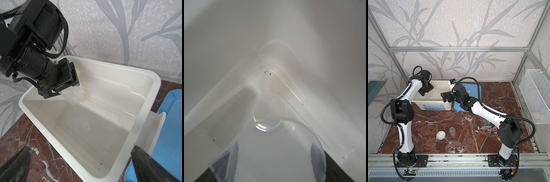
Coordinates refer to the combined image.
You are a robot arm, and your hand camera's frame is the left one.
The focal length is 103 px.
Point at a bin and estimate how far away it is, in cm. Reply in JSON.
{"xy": [156, 82], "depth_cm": 20.5}
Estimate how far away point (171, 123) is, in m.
0.297
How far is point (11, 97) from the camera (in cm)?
54.1
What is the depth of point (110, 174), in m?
0.144
